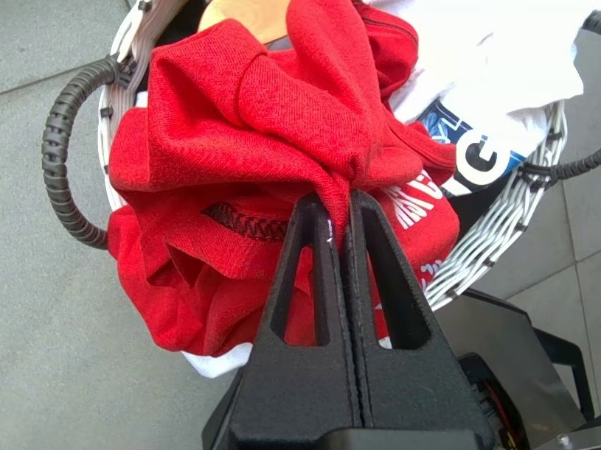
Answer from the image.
In this image, the depth of the spot at pixel <498, 140> is roughly 38.3 centimeters.
Along the camera's viewing axis, the spot at pixel <560, 415> is 63.7 centimeters out.
From the camera's viewpoint, the farther of the spot at pixel <535, 46> and the spot at pixel <128, 448> is the spot at pixel <128, 448>.
